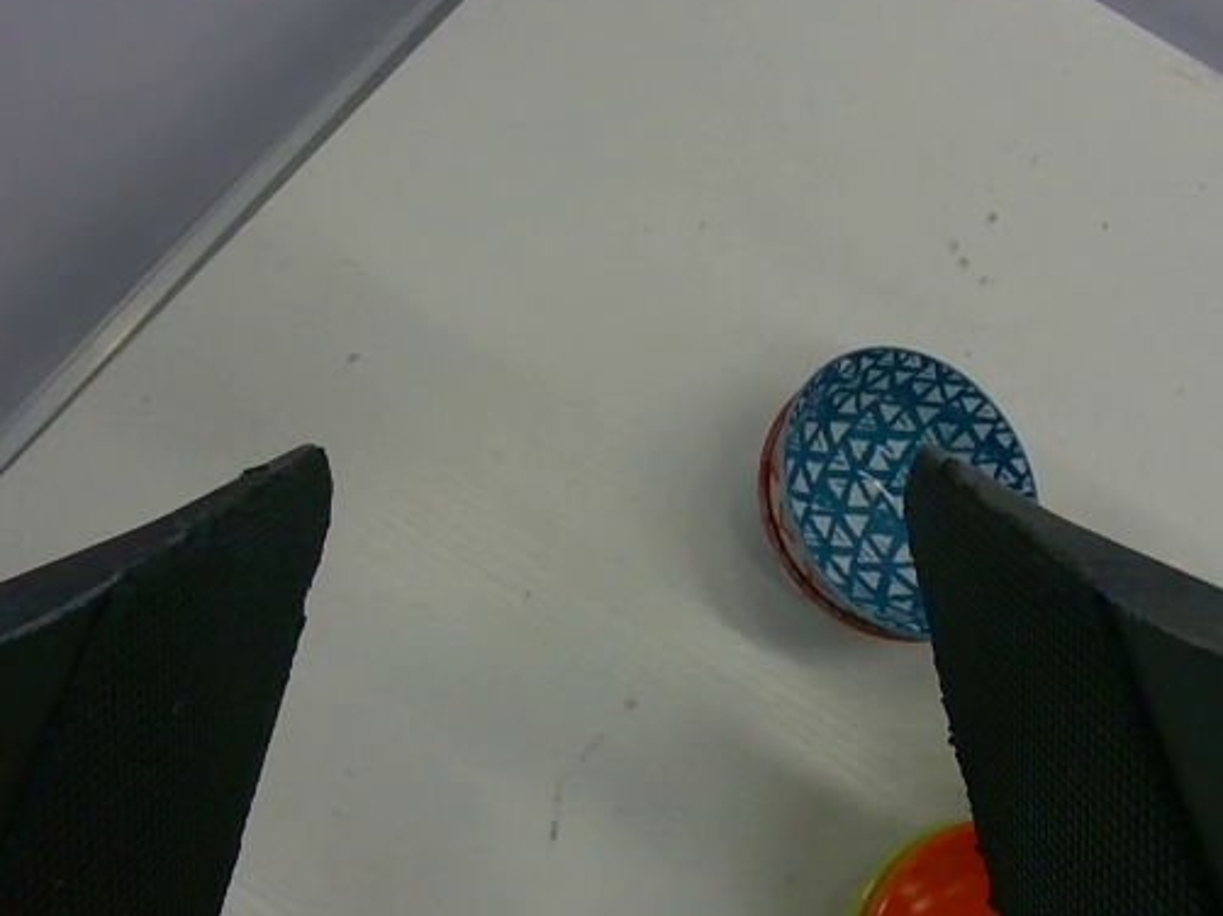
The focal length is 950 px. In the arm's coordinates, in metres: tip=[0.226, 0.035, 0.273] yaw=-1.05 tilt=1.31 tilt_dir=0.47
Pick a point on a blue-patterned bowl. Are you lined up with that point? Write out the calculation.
Blue-patterned bowl: pixel (841, 449)
Spot straight below the gripper: (516, 710)
Error right in the image ~ 0.134 m
Error up in the image ~ 0.107 m
Image right, in the arm's axes = (cos(yaw), sin(yaw)) = (cos(-1.05), sin(-1.05)) = (0.498, -0.867)
Image up, in the arm's axes = (-sin(yaw), cos(yaw)) = (0.867, 0.498)
Move = error right * image right + error up * image up = 0.134 * (0.498, -0.867) + 0.107 * (0.867, 0.498) = (0.160, -0.063) m
Target = tip + move = (0.226, 0.035) + (0.160, -0.063) = (0.386, -0.028) m
Length of the move = sqrt(0.160**2 + (-0.063)**2) = 0.172 m
Lined up (within 0.02 m)? 0.172 >= 0.02, so no
